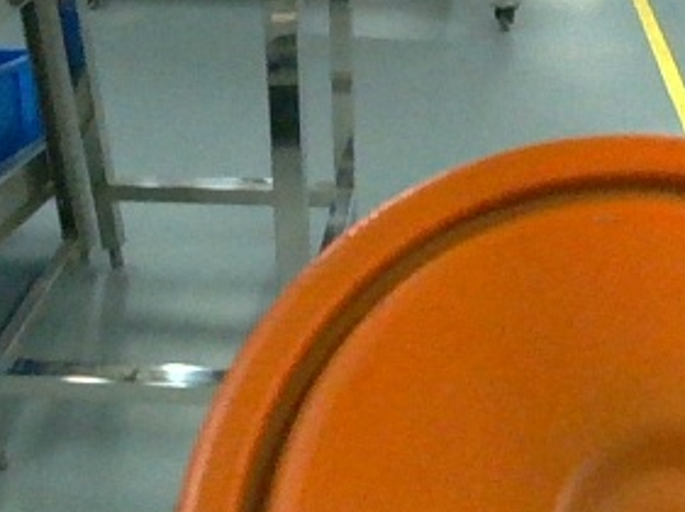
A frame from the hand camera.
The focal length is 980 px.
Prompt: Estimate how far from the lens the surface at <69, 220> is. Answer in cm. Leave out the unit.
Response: 193.3

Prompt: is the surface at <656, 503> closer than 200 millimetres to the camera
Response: yes

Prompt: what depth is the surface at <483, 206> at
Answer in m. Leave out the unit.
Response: 0.086

